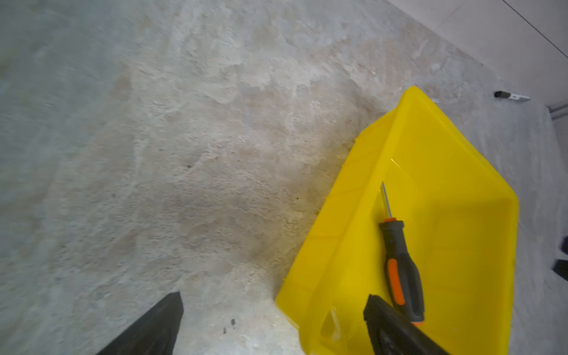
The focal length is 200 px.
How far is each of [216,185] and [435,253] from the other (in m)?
0.266

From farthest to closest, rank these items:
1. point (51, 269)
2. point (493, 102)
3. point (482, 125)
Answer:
point (493, 102) → point (482, 125) → point (51, 269)

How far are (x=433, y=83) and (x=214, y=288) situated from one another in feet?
1.414

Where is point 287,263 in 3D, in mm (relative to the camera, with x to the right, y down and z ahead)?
(9, 70, 184)

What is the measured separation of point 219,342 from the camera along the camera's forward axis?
0.502 ft

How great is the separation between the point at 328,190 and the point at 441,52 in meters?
0.372

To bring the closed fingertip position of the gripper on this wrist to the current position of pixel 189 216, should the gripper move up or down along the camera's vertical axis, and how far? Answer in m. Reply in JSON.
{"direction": "up", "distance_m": 0.024}

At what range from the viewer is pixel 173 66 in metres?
0.186

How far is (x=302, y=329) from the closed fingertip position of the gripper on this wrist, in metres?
0.046

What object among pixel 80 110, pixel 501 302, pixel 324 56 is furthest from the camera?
pixel 324 56

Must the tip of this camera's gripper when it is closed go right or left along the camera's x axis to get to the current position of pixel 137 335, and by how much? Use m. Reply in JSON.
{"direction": "left", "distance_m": 0.045}

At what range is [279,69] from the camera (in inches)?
8.95

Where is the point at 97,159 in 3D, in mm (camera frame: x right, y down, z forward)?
(-138, -16, 151)

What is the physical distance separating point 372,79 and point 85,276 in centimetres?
36.0

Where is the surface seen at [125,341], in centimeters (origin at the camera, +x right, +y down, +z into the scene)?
(-4.8, 4.7, 6.2)

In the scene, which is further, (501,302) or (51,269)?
(501,302)

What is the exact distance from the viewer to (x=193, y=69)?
0.631ft

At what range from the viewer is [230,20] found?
219mm

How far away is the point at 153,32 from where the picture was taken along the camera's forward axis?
0.187 m

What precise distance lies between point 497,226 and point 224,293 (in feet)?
0.930

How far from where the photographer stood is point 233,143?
0.190 meters

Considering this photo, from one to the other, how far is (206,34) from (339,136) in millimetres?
175

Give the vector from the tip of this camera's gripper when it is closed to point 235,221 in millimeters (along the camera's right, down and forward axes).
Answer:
(-37, -18, 82)

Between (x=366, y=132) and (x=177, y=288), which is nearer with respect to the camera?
(x=177, y=288)

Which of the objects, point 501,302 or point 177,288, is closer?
point 177,288

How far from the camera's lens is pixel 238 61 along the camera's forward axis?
8.33 inches

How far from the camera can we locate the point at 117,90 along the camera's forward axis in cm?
16.6
